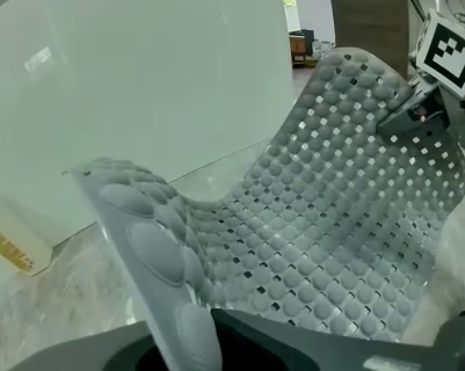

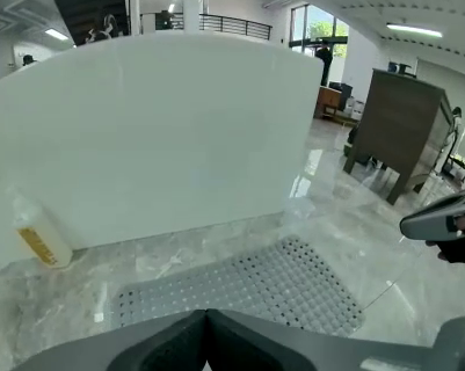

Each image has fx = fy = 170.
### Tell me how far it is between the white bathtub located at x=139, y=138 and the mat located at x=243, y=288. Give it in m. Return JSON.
{"value_m": 0.469}

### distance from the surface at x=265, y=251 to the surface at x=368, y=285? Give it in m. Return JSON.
{"value_m": 0.374}

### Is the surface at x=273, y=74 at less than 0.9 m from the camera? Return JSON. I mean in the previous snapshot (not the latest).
{"value": true}

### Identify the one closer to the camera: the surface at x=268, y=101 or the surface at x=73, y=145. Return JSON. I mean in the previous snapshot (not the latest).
{"value": "surface at x=73, y=145"}

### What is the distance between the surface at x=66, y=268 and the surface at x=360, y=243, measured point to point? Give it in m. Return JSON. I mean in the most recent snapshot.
{"value_m": 1.085}

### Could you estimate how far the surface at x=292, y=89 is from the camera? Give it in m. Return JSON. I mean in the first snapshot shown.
{"value_m": 0.552}

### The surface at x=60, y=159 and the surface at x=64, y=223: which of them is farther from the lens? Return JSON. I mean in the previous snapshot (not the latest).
{"value": "surface at x=64, y=223"}

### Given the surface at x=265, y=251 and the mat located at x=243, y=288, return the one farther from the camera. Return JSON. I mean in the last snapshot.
{"value": "surface at x=265, y=251"}

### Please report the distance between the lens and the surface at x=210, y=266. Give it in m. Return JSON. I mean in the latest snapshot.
{"value_m": 0.473}

